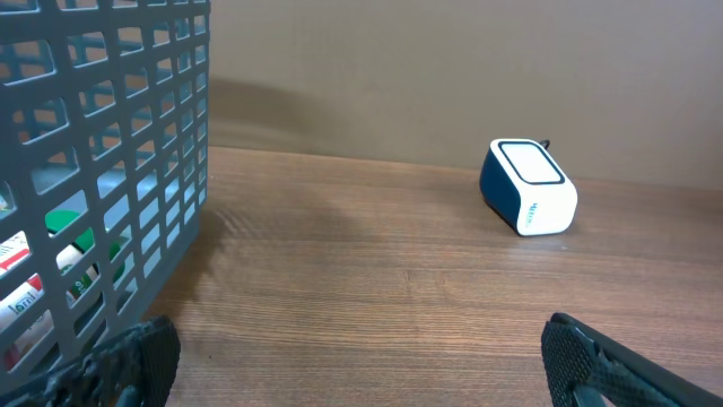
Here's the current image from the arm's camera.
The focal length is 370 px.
**Nudging the white barcode scanner so it sits nearer the image's vertical centre line means moving it which way, left or right?**
left

**From the wrist camera's view, which side of the white barcode scanner faces away from the gripper: left or right?**
right

